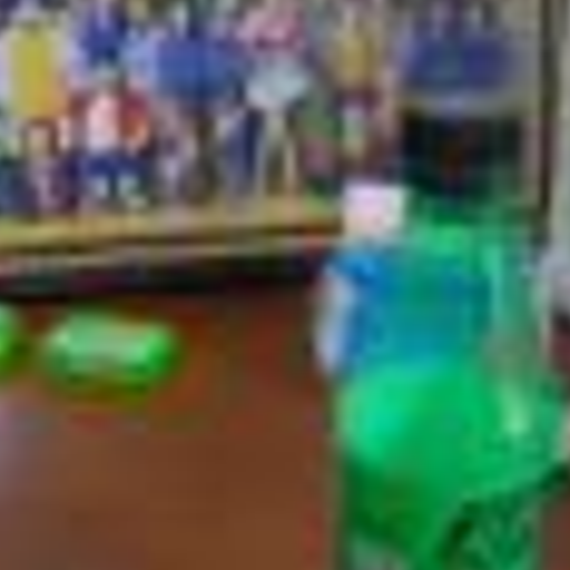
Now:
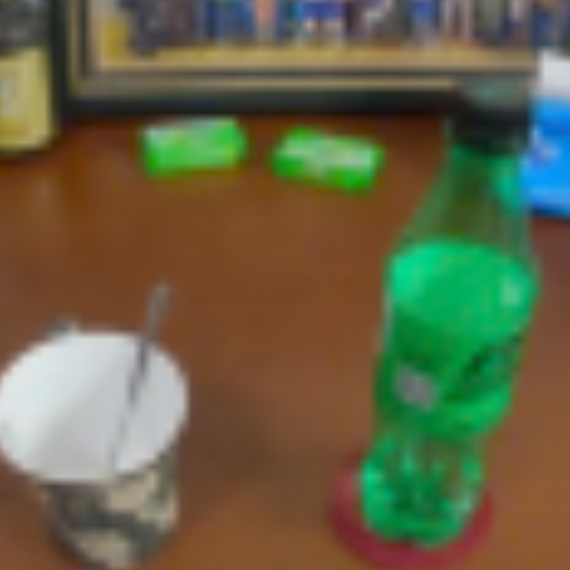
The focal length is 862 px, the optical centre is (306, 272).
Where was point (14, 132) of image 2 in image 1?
out of view
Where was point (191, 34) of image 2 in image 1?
out of view
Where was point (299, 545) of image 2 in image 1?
out of view
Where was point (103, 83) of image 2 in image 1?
out of view
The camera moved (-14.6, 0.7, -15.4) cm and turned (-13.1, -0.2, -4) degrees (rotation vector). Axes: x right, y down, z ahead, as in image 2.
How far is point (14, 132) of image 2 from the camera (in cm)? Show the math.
In image 1: out of view, so can't triangulate
Depth ≈ 69.1 cm
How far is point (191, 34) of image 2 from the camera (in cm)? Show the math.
In image 1: out of view, so can't triangulate
Depth ≈ 74.6 cm
